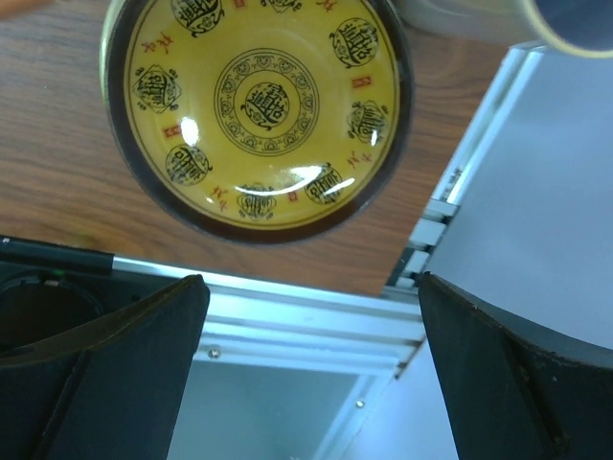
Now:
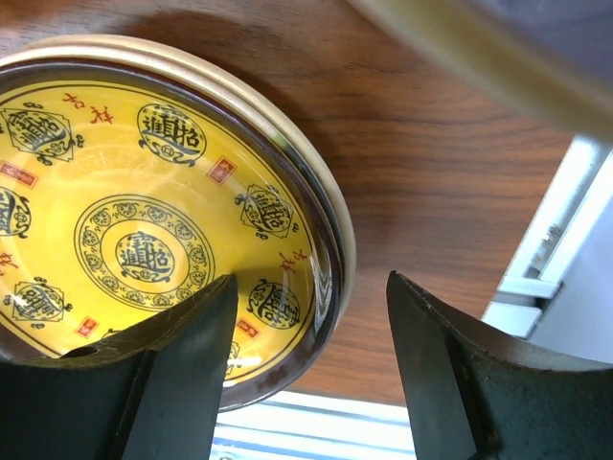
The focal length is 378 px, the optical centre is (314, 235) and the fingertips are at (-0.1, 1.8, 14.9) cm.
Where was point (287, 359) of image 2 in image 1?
[312, 225]
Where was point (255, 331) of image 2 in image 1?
[295, 197]
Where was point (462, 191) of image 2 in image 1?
[420, 130]
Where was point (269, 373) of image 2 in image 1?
[291, 231]
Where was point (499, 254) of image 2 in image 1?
[433, 175]
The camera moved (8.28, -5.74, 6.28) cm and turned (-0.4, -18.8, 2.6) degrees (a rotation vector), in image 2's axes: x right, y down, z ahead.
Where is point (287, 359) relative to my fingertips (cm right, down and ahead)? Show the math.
Same point in image 1: (312, 225)
Lens distortion: small
Without the rotation = (312, 225) rotated by (0.4, 18.8, -2.6) degrees = (440, 219)
Parallax in x = 440 - 287 = 153 px
Pixels from centre = 440 - 314 = 126 px
Depth = (focal length × move right - pixels from centre × move ahead) / parallax = (378 × 8.28 - 126 × 6.28) / 153 = (3129.84 - 791.28) / 153 = 2338.56 / 153 = 15.3 cm
Right of the camera = (x - centre x) × depth / focal length = (287 - 314) × 15.3 / 378 = -1.1 cm
Down from the camera = (y - centre y) × depth / focal length = (359 - 235) × 15.3 / 378 = 5.0 cm
Offset = (right, down, depth) - fingertips = (-1.1, 5.0, 15.3) - (-0.1, 1.8, 14.9) = (-1.0, 3.2, 0.4) cm
Between the fingers? no
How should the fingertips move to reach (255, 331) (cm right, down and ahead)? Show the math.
Same point in image 1: (295, 197)
Lens distortion: small
Without the rotation = (295, 197) rotated by (0.4, 18.8, -2.6) degrees = (420, 191)
Parallax in x = 420 - 255 = 165 px
Pixels from centre = 420 - 314 = 106 px
Depth = (focal length × move right - pixels from centre × move ahead) / parallax = (378 × 8.28 - 106 × 6.28) / 165 = (3129.84 - 665.68) / 165 = 2464.16 / 165 = 14.9 cm
Right of the camera = (x - centre x) × depth / focal length = (255 - 314) × 14.9 / 378 = -2.3 cm
Down from the camera = (y - centre y) × depth / focal length = (331 - 235) × 14.9 / 378 = 3.8 cm
Offset = (right, down, depth) - fingertips = (-2.3, 3.8, 14.9) - (-0.1, 1.8, 14.9) = (-2.2, 2.0, 0.0) cm
Between the fingers? maybe
